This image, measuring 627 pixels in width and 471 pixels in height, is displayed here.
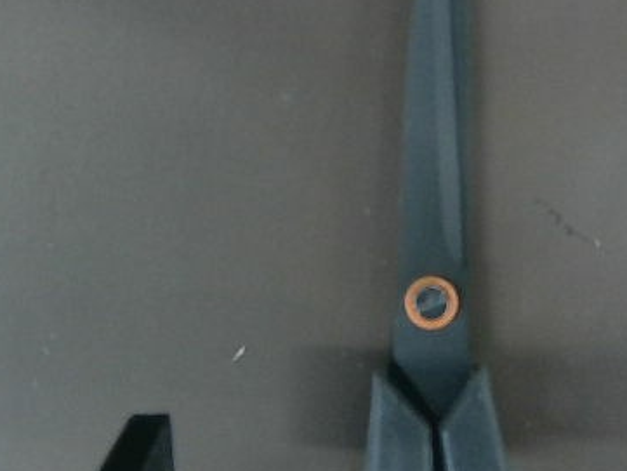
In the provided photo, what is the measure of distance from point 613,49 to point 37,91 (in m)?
0.12

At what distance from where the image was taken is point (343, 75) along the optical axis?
0.17 m

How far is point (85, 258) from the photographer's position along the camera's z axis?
175 mm

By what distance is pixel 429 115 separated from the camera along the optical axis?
0.16 metres

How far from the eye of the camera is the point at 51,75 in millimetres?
171

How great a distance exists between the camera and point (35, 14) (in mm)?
169

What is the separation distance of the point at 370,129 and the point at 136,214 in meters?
0.05

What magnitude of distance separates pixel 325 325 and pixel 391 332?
0.01 meters

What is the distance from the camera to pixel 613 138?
16.2 cm

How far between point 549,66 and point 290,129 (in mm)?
55

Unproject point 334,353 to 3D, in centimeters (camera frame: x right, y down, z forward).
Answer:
(0.5, 2.5, 17.3)

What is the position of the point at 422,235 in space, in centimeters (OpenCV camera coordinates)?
(2.2, 0.0, 16.4)

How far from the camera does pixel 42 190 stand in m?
0.17

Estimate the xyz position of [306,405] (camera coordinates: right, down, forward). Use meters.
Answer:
(-0.001, 0.037, 0.175)

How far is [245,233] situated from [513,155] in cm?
5.8

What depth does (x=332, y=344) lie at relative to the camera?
17.3 cm

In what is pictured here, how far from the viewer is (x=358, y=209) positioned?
169 mm
